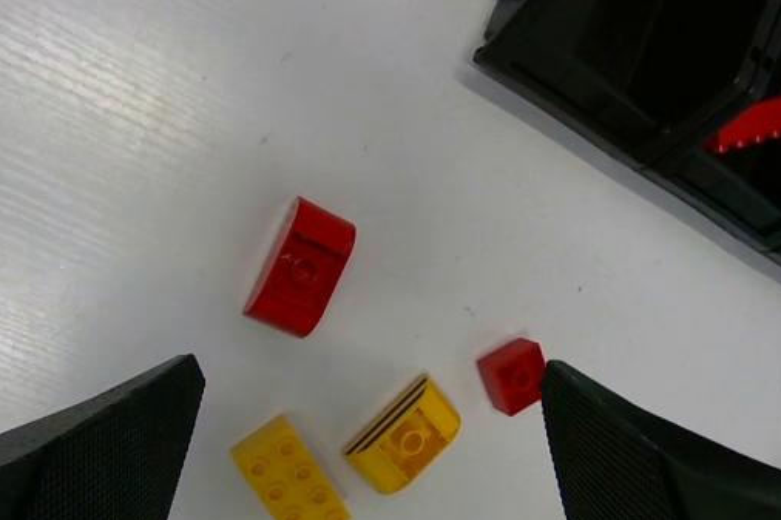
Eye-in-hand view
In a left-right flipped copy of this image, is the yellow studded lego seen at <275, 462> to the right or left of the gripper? Right.
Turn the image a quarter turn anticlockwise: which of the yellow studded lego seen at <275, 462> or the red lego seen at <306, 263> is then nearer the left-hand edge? The red lego.
